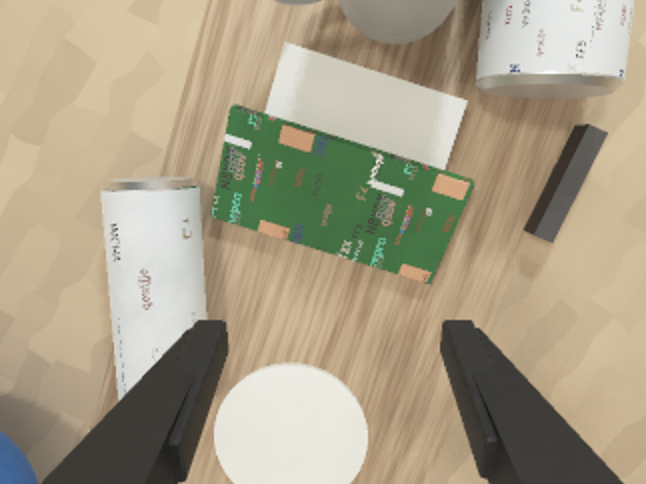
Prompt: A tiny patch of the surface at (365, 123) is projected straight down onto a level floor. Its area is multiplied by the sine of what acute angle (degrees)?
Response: 90 degrees

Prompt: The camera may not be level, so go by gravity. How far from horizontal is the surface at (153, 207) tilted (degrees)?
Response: 23 degrees

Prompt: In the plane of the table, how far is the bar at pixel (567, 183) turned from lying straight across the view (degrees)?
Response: 67 degrees

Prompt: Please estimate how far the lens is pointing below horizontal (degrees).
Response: 78 degrees

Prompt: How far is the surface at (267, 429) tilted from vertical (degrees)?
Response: 90 degrees

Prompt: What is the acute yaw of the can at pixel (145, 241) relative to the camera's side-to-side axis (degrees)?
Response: 89 degrees

